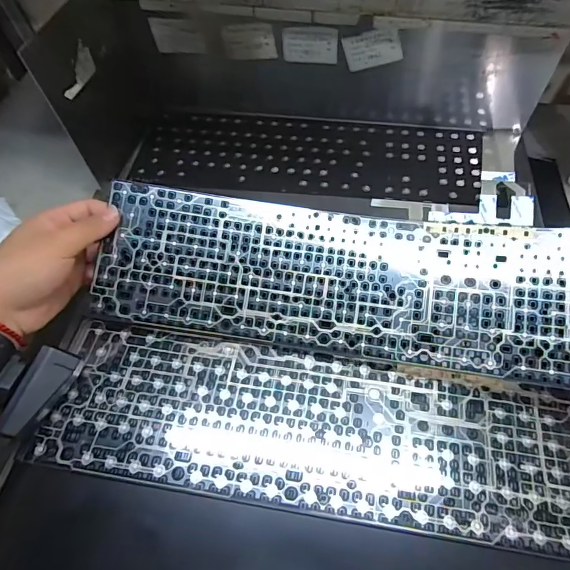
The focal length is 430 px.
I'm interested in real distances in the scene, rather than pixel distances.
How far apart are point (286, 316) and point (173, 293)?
0.101m

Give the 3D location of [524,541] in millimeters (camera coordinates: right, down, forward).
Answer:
(165, 176, 290)

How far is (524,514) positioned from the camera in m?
0.299

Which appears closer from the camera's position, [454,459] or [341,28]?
[454,459]

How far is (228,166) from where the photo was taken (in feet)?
1.650

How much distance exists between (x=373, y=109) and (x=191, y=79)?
0.290 meters

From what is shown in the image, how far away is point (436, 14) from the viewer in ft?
0.838

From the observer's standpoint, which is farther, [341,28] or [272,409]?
[341,28]

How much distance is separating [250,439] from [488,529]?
0.180 metres

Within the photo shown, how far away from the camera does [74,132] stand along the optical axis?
0.412 meters

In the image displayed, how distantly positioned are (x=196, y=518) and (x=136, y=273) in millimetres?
200

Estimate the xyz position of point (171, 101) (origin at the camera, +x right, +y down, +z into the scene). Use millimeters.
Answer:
(-169, -276, 637)

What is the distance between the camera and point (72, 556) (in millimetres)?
323

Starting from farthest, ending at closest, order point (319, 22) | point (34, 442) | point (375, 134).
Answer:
point (375, 134) > point (319, 22) > point (34, 442)

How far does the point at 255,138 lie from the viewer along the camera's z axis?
1.738ft

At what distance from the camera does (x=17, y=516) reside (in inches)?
13.96

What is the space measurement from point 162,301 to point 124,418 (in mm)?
98

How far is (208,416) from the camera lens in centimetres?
35.0

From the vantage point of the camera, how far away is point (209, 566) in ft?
0.986

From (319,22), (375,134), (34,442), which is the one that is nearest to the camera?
(34,442)

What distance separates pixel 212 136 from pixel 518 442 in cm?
46.4

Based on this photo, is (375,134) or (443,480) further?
(375,134)

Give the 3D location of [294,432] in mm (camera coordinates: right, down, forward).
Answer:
(8, 115, 339)
